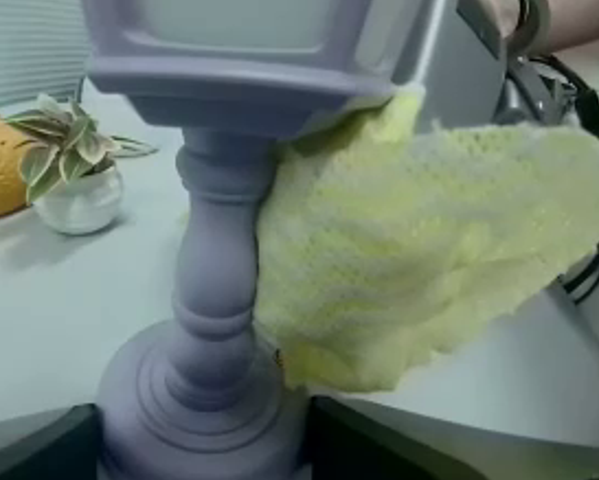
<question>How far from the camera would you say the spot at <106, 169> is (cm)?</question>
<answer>around 17.4 cm</answer>
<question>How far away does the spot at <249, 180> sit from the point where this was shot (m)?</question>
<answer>around 0.058 m</answer>
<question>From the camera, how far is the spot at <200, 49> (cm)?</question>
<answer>around 3.6 cm</answer>
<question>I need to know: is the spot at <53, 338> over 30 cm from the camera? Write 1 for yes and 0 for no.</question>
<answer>0</answer>
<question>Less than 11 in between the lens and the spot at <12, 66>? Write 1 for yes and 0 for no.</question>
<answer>0</answer>
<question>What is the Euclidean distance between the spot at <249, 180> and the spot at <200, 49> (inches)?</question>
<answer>around 1.0 in</answer>
